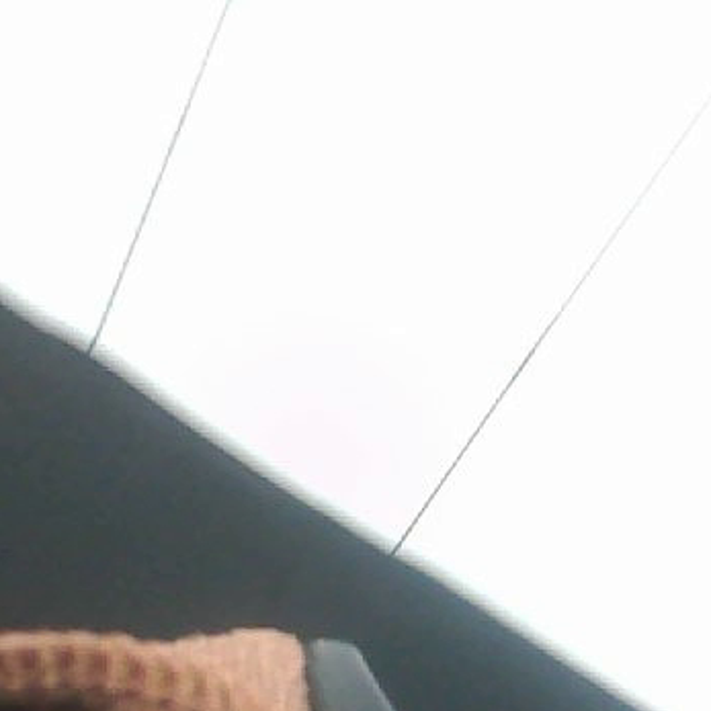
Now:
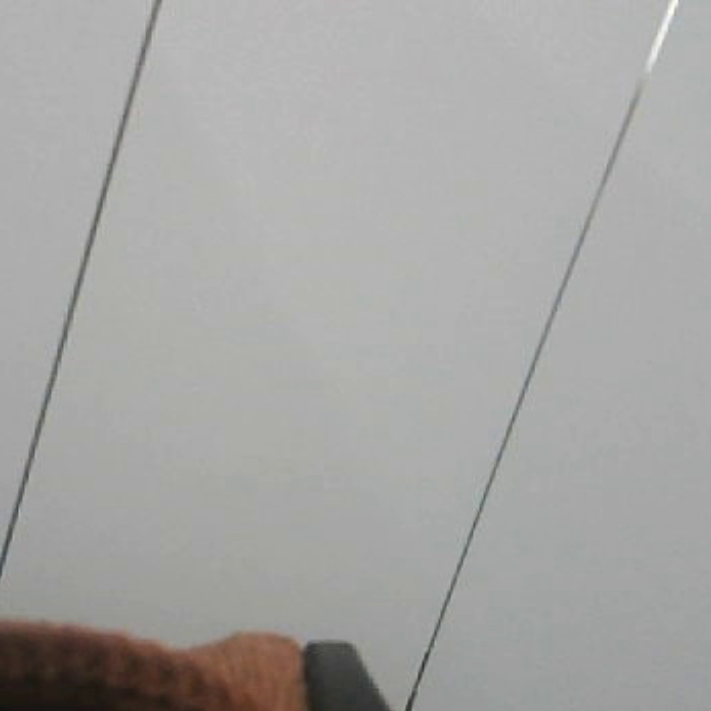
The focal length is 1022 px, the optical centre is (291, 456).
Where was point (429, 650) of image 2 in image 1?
[555, 320]
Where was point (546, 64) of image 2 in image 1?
out of view
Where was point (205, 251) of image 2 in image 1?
out of view
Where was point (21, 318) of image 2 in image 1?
out of view
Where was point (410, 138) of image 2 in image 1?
out of view
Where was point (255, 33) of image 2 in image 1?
out of view
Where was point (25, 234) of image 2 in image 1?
out of view
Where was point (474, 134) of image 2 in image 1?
out of view
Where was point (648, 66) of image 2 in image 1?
out of view
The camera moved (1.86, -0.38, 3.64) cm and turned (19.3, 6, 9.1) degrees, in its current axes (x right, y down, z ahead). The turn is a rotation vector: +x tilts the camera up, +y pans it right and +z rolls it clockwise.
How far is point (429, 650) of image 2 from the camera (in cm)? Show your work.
In image 1: (555, 320)
Lens distortion: small
With the camera's turn undone = (555, 320) rotated by (-19.3, -6, -9.1) degrees = (447, 635)
Shift in x = 447 - 429 = 18 px
Pixels from centre = 447 - 291 = 156 px
Depth = (focal length * move right - pixels from centre * move ahead) / shift = (1022 * 1.86 - 156 * 3.64) / 18 = (1900.92 - 567.84) / 18 = 1333.08 / 18 = 74.1 cm
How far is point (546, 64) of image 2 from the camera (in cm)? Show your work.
In image 1: out of view, so can't triangulate
Depth ≈ 64.8 cm
